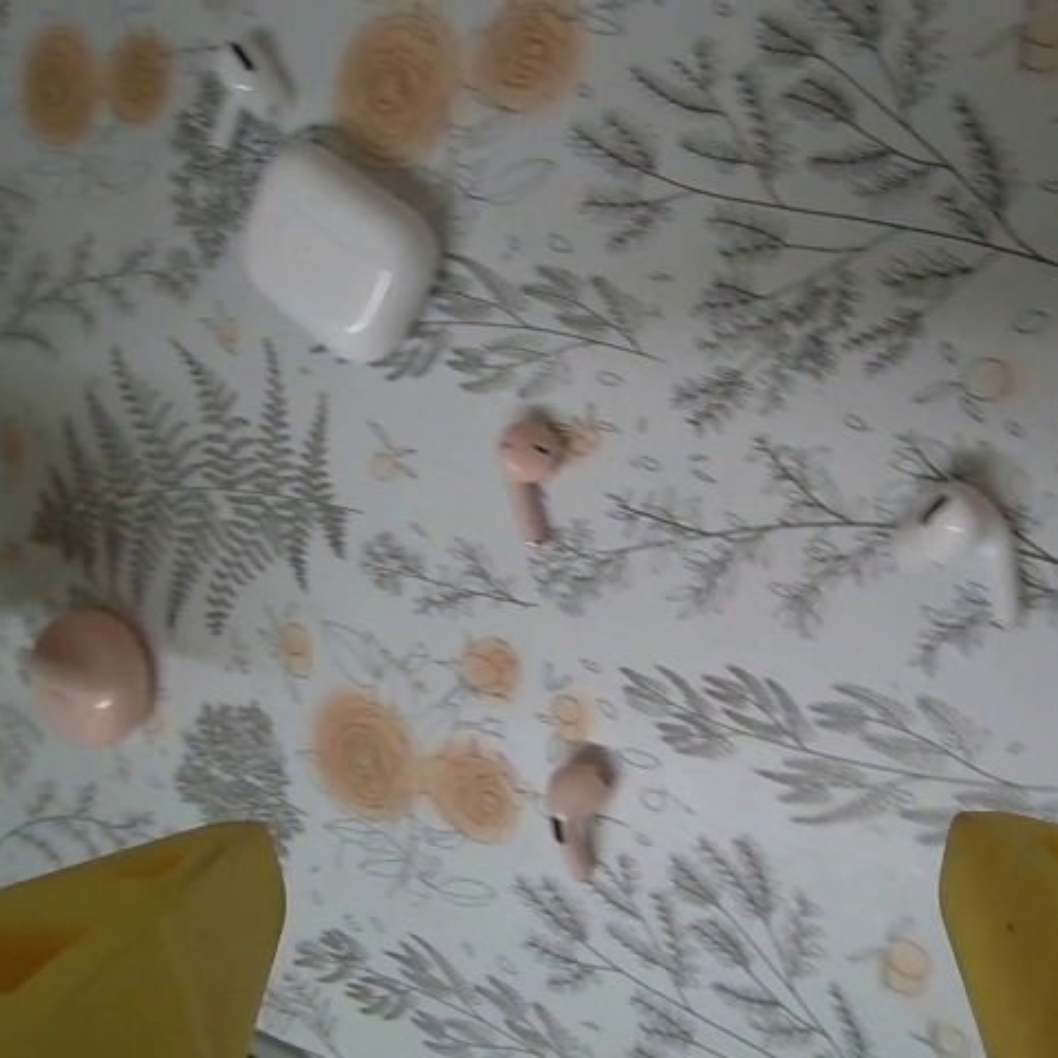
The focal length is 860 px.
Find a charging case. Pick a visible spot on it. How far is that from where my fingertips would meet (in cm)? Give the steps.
Where the fingertips would meet: at (612, 856), depth ≈ 9.3 cm
Charging case: at (338, 243), depth ≈ 22.3 cm
Ahead = object depth − fingertip depth = 22.3 − 9.3 = 13.0 cm
Right of the fingertips ≈ -7.0 cm
Down from the fingertips ≈ -11.0 cm
Total distance = √(ahead² + right² + down²) = √(13.0² + (-7.0)² + (-11.0)²) = 18.4 cm
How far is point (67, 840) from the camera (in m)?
0.338
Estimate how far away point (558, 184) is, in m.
0.216
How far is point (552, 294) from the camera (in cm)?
22.0
